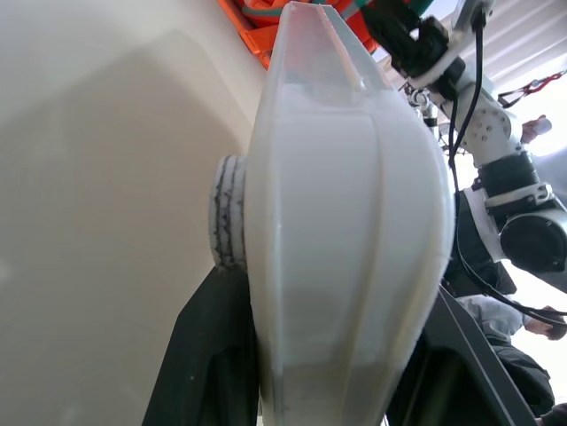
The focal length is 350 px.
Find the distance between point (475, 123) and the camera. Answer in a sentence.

It's roughly 355 millimeters from the lens.

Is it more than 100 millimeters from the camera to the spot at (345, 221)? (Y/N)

N

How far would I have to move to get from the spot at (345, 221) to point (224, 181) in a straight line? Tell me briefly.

Close to 27 millimeters.

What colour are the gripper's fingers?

Black or dark grey

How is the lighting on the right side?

The right side is very bright, with some areas washed out to white.

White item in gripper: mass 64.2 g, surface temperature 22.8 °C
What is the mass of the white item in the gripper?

The white item's mass is 64.2 g.

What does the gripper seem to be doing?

Holding an object

